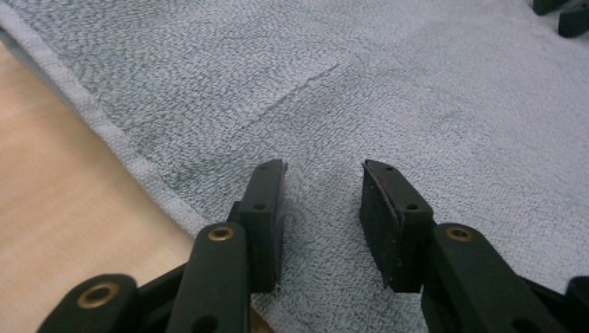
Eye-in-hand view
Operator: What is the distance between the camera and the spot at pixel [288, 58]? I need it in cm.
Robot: Approx. 16.7 centimetres.
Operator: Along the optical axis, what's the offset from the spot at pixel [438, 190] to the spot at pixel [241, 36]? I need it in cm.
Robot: Approx. 2.9 centimetres.
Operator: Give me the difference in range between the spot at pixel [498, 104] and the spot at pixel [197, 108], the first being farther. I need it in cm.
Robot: Approx. 6.7 centimetres.
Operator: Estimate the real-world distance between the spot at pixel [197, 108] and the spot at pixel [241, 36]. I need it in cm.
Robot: Approx. 6.3 centimetres.
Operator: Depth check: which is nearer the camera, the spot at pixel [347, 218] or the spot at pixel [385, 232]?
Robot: The spot at pixel [385, 232].
